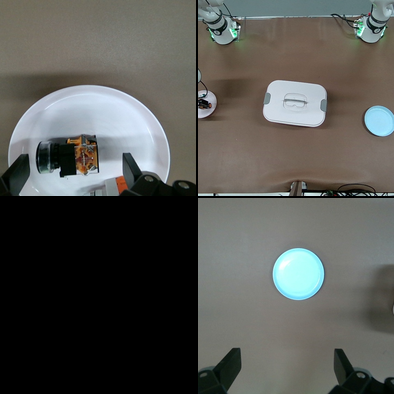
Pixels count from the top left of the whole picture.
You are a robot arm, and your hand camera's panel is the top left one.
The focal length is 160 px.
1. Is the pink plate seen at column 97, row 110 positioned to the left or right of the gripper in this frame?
Hmm, right.
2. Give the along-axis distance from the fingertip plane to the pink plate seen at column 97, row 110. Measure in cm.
2.5 centimeters in the pointing direction.
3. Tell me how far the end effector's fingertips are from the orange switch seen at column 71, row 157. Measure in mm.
The orange switch seen at column 71, row 157 is 6 millimeters away.
